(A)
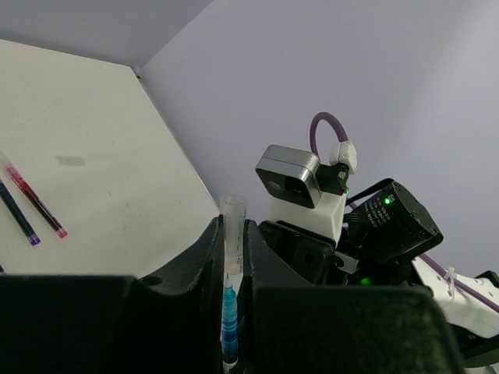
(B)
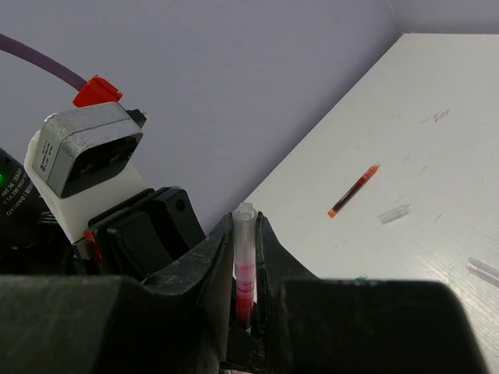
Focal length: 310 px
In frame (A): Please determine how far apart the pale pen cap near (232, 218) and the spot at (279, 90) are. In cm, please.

Approx. 64.6 cm

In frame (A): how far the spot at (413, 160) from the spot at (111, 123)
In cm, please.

Approx. 65.4 cm

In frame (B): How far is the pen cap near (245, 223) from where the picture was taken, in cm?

Approx. 14.0 cm

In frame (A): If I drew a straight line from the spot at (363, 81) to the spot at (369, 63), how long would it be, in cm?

Approx. 3.9 cm

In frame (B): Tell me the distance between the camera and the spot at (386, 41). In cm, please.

Approx. 70.3 cm

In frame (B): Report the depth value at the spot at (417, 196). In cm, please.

Approx. 43.8 cm

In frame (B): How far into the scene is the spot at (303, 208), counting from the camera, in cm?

Approx. 58.1 cm

